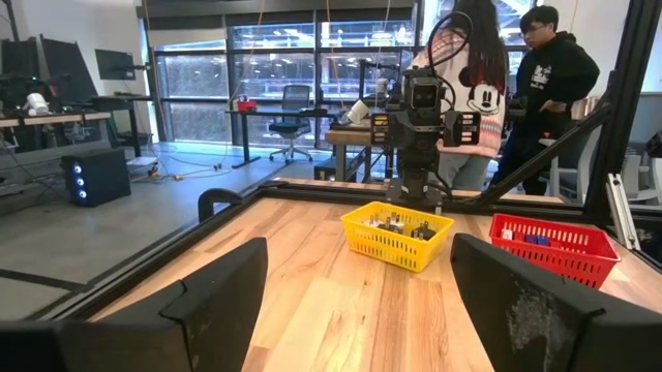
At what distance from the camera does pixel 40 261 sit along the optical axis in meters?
2.134

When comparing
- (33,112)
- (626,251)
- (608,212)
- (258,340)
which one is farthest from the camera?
(33,112)

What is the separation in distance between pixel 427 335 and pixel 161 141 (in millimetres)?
5396

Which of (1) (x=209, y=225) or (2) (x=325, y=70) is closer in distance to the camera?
(1) (x=209, y=225)

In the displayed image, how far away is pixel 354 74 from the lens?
4307mm

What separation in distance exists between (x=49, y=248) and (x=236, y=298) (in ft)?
9.879

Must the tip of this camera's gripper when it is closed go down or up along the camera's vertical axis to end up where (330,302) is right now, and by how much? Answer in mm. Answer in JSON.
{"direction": "down", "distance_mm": 123}

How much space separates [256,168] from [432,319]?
409.6 centimetres

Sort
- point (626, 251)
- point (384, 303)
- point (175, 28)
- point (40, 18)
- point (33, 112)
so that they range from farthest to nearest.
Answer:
point (175, 28) → point (40, 18) → point (33, 112) → point (626, 251) → point (384, 303)

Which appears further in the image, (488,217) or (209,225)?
(488,217)

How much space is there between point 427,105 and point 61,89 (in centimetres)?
396.7

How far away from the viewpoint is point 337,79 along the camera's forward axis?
4358 millimetres

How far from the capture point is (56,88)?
3.196 m

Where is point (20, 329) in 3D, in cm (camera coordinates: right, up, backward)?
(-3.3, -1.5, -3.5)

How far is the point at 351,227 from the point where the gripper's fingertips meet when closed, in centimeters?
42.6

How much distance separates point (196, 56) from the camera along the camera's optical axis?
182.11 inches

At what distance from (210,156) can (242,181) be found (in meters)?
1.261

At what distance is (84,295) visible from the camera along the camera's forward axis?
398 millimetres

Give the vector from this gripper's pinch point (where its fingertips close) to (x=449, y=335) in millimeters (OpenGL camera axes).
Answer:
(117, -140, -254)

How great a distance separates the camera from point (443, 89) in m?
0.574

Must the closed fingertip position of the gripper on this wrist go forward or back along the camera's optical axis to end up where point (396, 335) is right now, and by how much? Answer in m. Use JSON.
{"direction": "forward", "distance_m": 0.255}

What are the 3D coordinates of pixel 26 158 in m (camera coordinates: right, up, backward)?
(-2.651, 0.266, -2.863)

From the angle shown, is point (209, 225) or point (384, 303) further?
point (209, 225)

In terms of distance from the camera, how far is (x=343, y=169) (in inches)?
85.72

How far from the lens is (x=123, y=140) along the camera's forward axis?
431.2 cm

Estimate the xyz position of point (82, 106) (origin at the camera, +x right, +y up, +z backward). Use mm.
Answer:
(-2579, 848, -3406)

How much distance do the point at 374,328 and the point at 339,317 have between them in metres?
0.043
